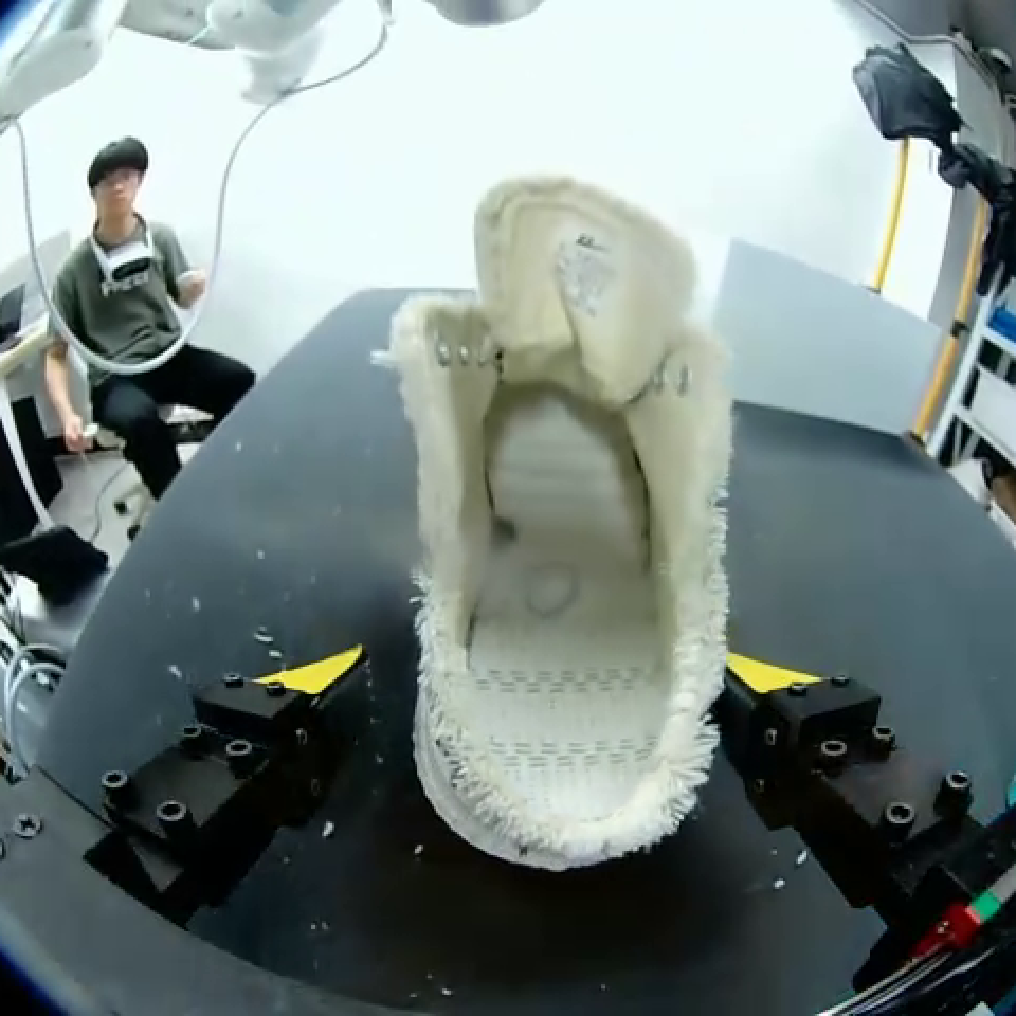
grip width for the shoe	0.075 m.
